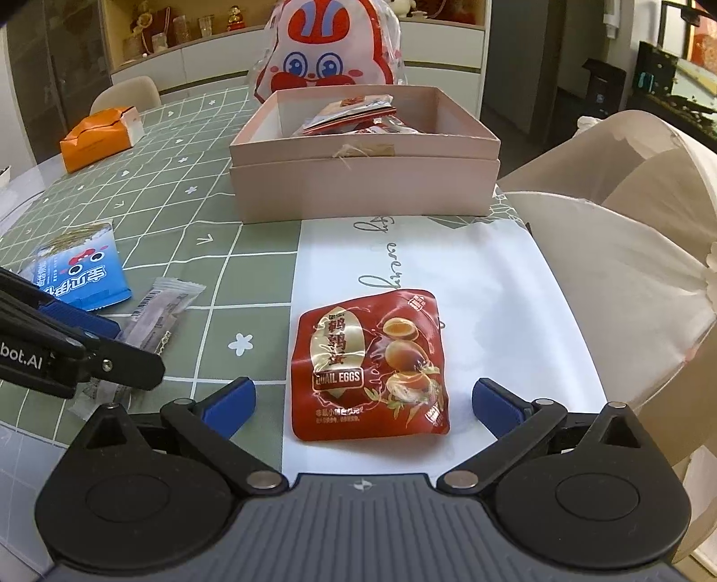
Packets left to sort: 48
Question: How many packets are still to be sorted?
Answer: 48 packets

Question: I want to know how far the white sheet located at (471,269) is from the pink box located at (363,184). [inches] Tell me briefly.
Answer: ~3.8 inches

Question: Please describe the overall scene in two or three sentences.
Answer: A robotic gripper with blue fingertip pads is positioned over a table, with a red packet lying on a white sheet between its fingers. An open pink box holding more packets stands behind it, and other packaged items rest on the green cloth to the left. Cabinets and shelves with small ornaments are visible in the background.

Question: Depth of the pink box located at (363,184) from the viewer in inches? Tell me briefly.
Answer: Maybe 9.1 inches.

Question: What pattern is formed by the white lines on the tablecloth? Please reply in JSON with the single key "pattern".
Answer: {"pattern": "grid"}

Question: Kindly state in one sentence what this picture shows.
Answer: The picture shows a gripper's view of a red snack pouch on a table, with an open pink box and other packaged items nearby.

Question: Is the white sheet located at (471,269) nearer the camera than the single red quail-egg pouch located at (372,363), or is it the reverse? Tell me briefly.
Answer: I'd say the single red quail-egg pouch.

